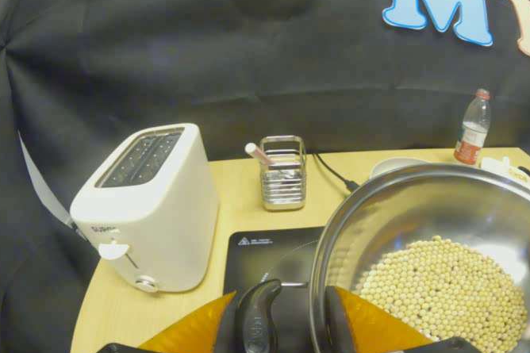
In terms of distance to the camera, between the rack and the cooktop the larger belongs to the rack.
The real-world width of the rack is close to 0.078 meters.
